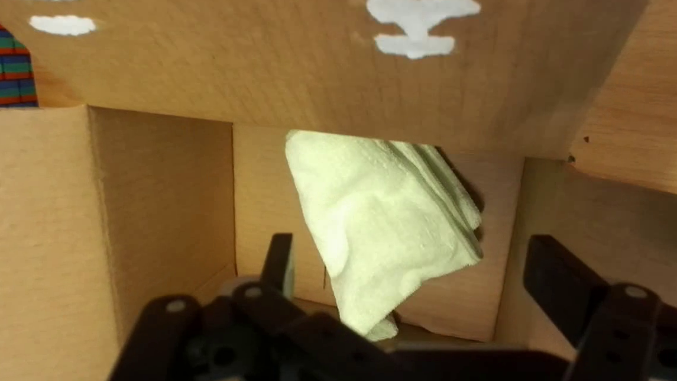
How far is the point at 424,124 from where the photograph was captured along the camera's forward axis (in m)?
0.19

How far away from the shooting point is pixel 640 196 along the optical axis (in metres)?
0.34

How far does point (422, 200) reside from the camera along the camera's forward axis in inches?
14.14

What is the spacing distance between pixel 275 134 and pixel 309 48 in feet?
0.88

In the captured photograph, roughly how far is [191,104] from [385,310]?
0.25m

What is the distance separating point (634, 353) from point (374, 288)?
0.996 ft

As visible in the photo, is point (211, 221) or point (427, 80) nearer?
point (427, 80)

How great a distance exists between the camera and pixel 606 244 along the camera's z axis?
360 mm

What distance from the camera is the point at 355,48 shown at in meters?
0.16

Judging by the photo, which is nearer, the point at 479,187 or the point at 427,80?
the point at 427,80

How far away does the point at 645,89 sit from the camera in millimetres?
315

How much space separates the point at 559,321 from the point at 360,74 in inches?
4.40

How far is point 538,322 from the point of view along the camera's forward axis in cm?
22.2

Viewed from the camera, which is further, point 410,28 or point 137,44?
point 137,44

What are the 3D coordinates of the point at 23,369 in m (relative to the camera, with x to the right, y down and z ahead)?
(-0.224, 0.128, 0.305)

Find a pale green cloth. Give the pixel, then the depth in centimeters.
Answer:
(386, 210), 37.2 centimeters

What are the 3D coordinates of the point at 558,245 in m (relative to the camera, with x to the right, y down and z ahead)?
(0.073, 0.018, 0.146)

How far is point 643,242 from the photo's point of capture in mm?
351
